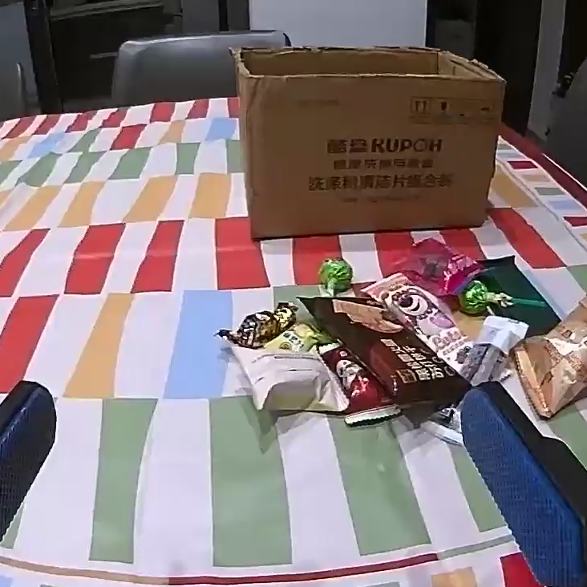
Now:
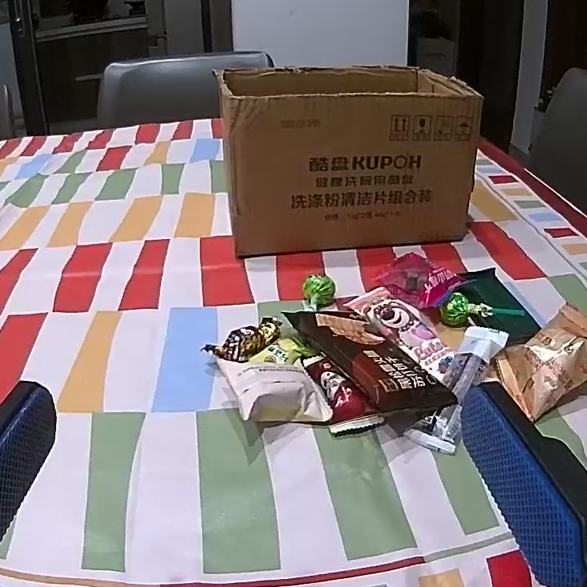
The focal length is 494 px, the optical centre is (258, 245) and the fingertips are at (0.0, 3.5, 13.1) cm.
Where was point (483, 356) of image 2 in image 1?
[501, 347]
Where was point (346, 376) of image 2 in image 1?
[363, 365]
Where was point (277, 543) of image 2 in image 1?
[289, 536]
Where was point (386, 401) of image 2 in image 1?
[403, 392]
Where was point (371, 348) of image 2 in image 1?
[388, 337]
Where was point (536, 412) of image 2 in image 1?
[554, 406]
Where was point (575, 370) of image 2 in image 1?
out of view
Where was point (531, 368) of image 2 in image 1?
[550, 361]
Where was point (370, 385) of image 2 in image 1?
[386, 375]
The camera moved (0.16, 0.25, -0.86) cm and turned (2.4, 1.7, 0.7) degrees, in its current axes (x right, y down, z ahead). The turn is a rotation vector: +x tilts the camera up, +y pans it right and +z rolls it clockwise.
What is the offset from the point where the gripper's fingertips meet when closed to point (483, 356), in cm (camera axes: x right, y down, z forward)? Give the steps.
Match in image 1: (501, 347)
Lens distortion: too large to triangulate
Depth by eye ≈ 30.2 cm
Right of the camera ≈ 15.1 cm
Down from the camera ≈ 7.4 cm
From the fingertips = (right, down, depth) - fingertips = (15.1, 7.4, 30.2) - (0.0, 3.5, 13.1) = (15.1, 3.9, 17.1) cm
Between the fingers? no
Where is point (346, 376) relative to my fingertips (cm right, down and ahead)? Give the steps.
Match in image 1: (363, 365)
Lens distortion: small
With the camera's turn undone = (363, 365) rotated by (-2.4, -1.7, -0.7) degrees = (350, 385)
Disparity in y = 385 - 376 = 9 px, too small to triangulate
Depth by eye ≈ 29.8 cm
Right of the camera ≈ 5.6 cm
Down from the camera ≈ 8.2 cm
From the fingertips = (right, down, depth) - fingertips = (5.6, 8.2, 29.8) - (0.0, 3.5, 13.1) = (5.6, 4.7, 16.7) cm
Between the fingers? no
